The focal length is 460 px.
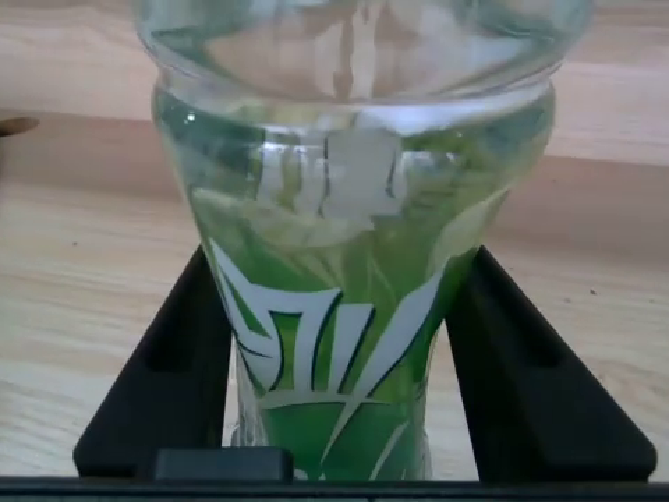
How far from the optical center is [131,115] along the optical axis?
0.477 meters

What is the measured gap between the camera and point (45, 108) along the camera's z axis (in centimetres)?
49.6

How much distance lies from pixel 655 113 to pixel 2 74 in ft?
2.096

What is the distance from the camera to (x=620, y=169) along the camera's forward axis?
40.8cm

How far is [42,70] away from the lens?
471 mm

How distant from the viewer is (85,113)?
48.7cm

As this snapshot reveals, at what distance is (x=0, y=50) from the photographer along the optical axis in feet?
1.539

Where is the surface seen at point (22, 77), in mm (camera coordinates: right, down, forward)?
(-345, -193, 480)

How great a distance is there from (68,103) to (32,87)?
0.046 m

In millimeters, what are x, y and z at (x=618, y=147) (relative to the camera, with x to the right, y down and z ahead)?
(232, -85, 388)

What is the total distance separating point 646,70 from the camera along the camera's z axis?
35.2 cm

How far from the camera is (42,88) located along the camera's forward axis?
48.3cm
